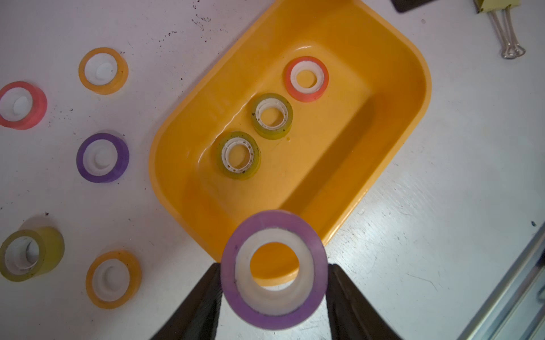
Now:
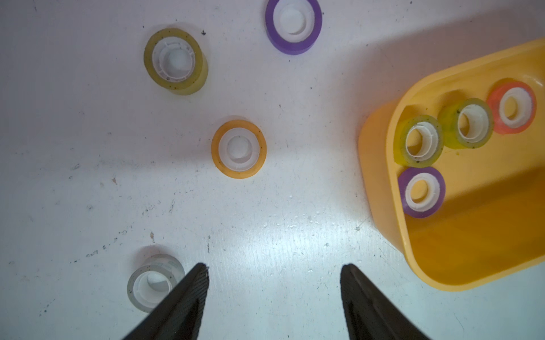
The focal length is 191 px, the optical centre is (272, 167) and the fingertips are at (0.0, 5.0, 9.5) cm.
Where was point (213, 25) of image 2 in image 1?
[51, 204]
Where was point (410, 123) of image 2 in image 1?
[218, 148]
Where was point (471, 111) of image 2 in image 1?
[268, 105]
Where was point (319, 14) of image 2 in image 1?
[118, 141]
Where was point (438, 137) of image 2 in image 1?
[251, 142]
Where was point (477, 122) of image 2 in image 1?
[279, 108]
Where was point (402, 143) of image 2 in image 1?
[222, 170]
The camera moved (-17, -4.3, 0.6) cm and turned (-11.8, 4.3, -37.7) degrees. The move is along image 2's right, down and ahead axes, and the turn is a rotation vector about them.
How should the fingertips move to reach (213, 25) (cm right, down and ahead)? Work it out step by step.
Same point in image 1: (51, 204)
Lens distortion: small
With the camera's turn undone = (51, 204) rotated by (11.8, -4.3, 37.7) degrees = (40, -2)
Shift in x = 40 − 213 = -173 px
Pixels from centre = 40 − 272 = -232 px
Depth = (focal length × move right − pixels from centre × move ahead) / shift = (191 × (-17) − (-232) × 0.6) / (-173) = (-3247 − (-139.2)) / (-173) = -3107.8 / (-173) = 18.0 cm
Right of the camera ≈ -5.6 cm
Down from the camera ≈ -12.6 cm
From the fingertips = (right, down, depth) − fingertips = (-5.6, -12.6, 18.0) − (0.0, 5.0, 9.5) = (-5.6, -17.6, 8.5) cm
Would closing now pinch that exact spot? no
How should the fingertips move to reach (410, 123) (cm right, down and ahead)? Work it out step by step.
Same point in image 1: (218, 148)
Lens distortion: small
With the camera's turn undone = (218, 148) rotated by (11.8, -4.3, 37.7) degrees = (238, 72)
Shift in x = 238 − 410 = -172 px
Pixels from centre = 238 − 272 = -34 px
Depth = (focal length × move right − pixels from centre × move ahead) / shift = (191 × (-17) − (-34) × 0.6) / (-172) = (-3247 − (-20.4)) / (-172) = -3226.6 / (-172) = 18.8 cm
Right of the camera ≈ 13.6 cm
Down from the camera ≈ -4.1 cm
From the fingertips = (right, down, depth) − fingertips = (13.6, -4.1, 18.8) − (0.0, 5.0, 9.5) = (13.6, -9.1, 9.3) cm
Would closing now pinch that exact spot? no
